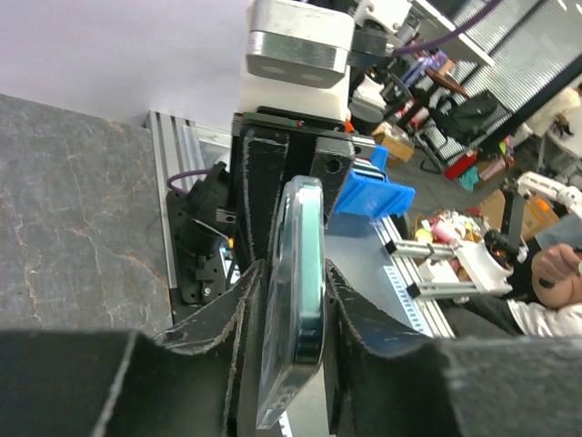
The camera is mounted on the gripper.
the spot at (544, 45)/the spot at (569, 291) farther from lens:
the spot at (544, 45)
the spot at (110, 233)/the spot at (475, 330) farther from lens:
the spot at (475, 330)
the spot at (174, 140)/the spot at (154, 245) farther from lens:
the spot at (174, 140)
